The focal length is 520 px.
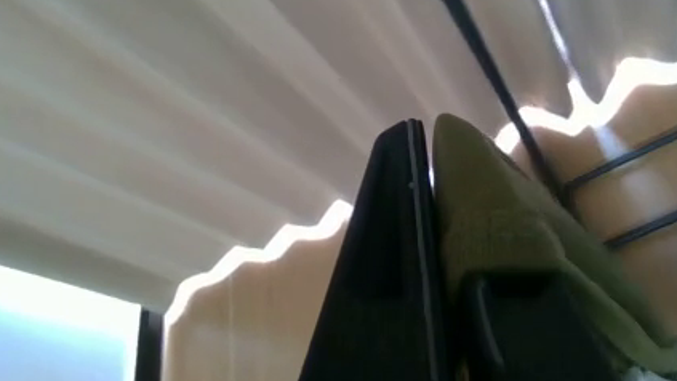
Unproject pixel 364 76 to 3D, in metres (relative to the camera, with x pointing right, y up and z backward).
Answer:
(0.052, 0.227, -1.033)

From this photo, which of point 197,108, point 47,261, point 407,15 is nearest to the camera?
point 407,15

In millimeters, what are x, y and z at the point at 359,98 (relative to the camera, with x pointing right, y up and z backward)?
(45, 191, -1083)

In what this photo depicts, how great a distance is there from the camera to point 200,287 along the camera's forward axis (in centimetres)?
169.1

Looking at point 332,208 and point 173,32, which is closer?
point 173,32

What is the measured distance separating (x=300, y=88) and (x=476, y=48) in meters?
0.498

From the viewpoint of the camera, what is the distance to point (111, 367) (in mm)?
1520

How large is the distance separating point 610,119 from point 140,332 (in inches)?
56.00

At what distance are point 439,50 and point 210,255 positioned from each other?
3.110 ft

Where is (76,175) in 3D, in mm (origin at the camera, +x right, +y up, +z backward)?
(-560, 35, -1183)

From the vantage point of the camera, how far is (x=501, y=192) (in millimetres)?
93

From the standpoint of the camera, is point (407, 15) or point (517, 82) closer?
point (407, 15)

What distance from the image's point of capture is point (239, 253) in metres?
1.612

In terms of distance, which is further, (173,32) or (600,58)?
(600,58)

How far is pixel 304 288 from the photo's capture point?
1471 mm

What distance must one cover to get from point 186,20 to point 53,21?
197 mm

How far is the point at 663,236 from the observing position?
3.321ft

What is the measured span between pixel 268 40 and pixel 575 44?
61.1cm

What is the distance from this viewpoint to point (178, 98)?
103.2cm

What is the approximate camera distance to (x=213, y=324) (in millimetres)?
1607

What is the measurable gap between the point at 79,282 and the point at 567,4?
1341mm

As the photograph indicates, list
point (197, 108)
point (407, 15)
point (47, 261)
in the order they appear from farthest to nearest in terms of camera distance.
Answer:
point (47, 261), point (197, 108), point (407, 15)

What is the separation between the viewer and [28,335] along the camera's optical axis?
4.448 feet
